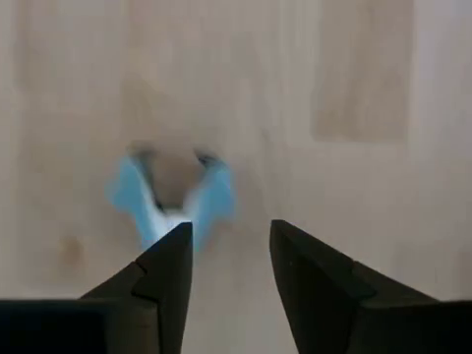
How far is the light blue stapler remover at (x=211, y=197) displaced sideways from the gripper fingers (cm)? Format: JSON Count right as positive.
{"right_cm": -0.5}

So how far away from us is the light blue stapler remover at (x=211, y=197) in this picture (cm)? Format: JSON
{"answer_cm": 14.7}

